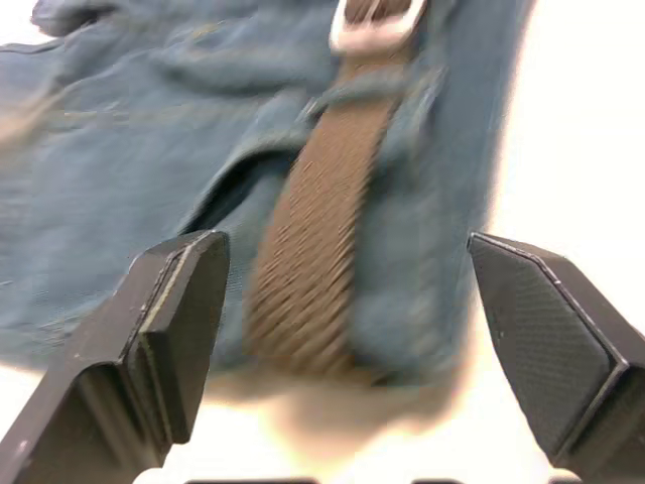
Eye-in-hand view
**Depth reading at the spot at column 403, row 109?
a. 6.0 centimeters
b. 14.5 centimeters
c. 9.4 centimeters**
b

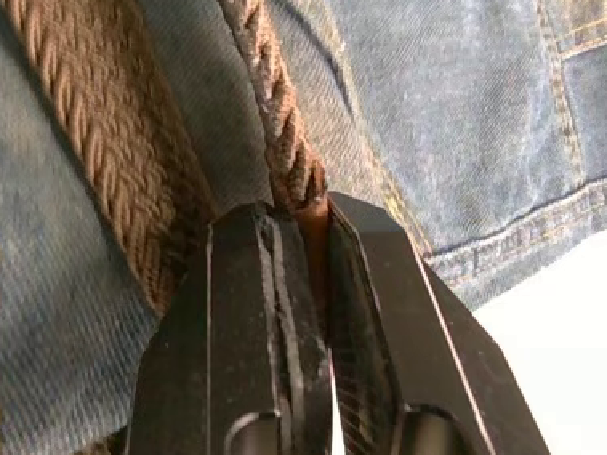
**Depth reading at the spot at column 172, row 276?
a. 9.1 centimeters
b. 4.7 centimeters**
a

